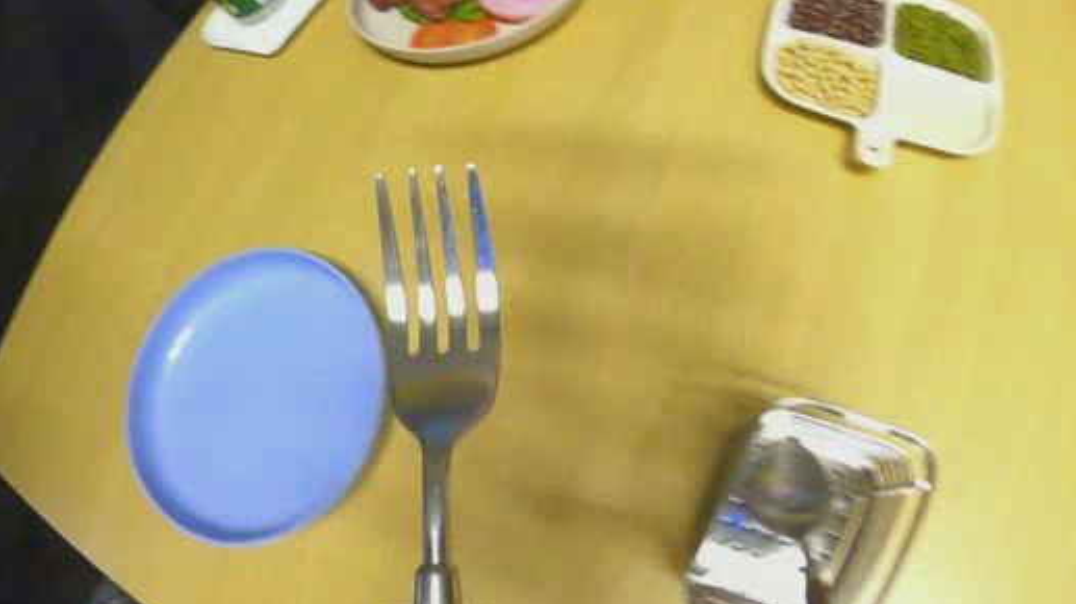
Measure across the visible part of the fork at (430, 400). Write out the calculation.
True size ≈ 2.4 cm
Endpoints: (393, 403), (495, 397)
Apparent size = √((495 - 393)² + (403 - 397)²) = 102 px
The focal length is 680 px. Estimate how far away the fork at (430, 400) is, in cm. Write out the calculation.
Depth = focal length × true size / apparent size = 680 × 2.4 / 102 = 16.0 cm
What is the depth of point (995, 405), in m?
0.26
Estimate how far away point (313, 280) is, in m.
0.43
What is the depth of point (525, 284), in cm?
38.3
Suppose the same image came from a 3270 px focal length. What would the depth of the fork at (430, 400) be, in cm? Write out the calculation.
Depth = focal length × true size / apparent size = 3270 × 2.4 / 102 = 76.9 cm
